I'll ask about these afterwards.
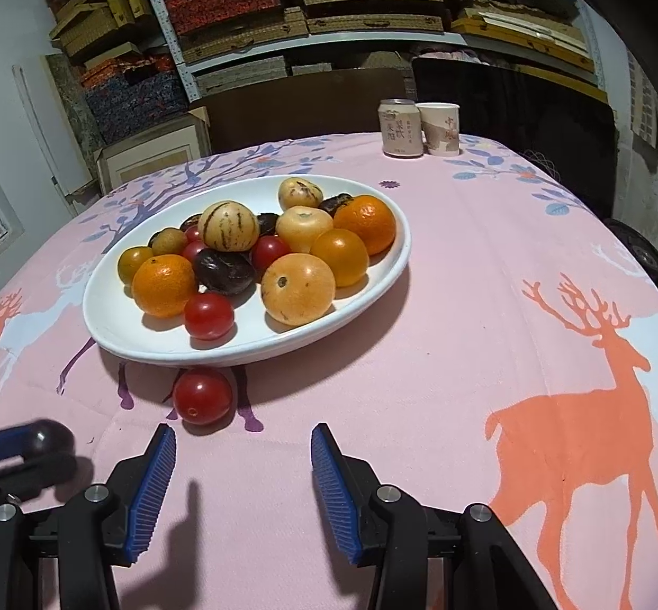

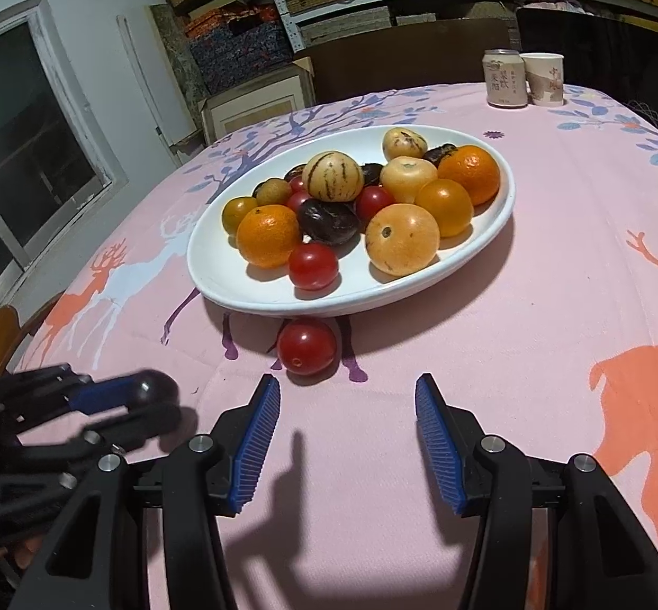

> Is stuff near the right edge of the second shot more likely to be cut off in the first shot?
No
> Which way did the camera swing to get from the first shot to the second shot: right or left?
Left
